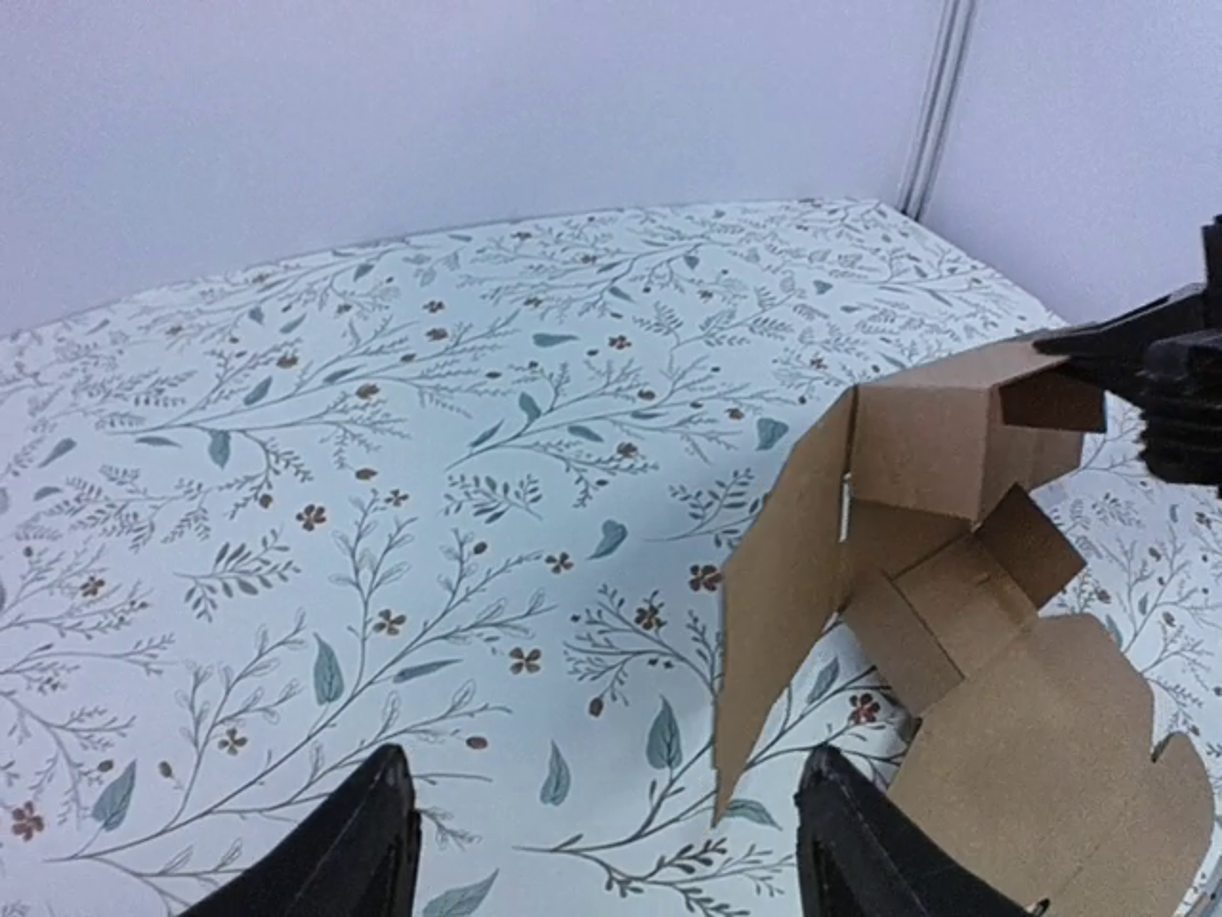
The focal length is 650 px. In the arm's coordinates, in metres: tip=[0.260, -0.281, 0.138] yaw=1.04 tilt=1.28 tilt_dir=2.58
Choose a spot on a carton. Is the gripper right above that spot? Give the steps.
Carton: pixel (951, 621)
Where the gripper would land: (568, 906)
Gap right in the image: about 0.171 m
Gap up in the image: about 0.111 m
Image right, in the arm's axes = (cos(yaw), sin(yaw)) = (cos(1.04), sin(1.04)) = (0.506, 0.862)
Image up, in the arm's axes = (-sin(yaw), cos(yaw)) = (-0.862, 0.506)
Move = gap right * image right + gap up * image up = 0.171 * (0.506, 0.862) + 0.111 * (-0.862, 0.506) = (-0.009, 0.204) m
New position = tip + move = (0.260, -0.281) + (-0.009, 0.204) = (0.251, -0.077) m
Length of the move = sqrt((-0.009)^2 + 0.204^2) = 0.204 m
Lined up (within 0.02 m)? 0.204 >= 0.02, so no
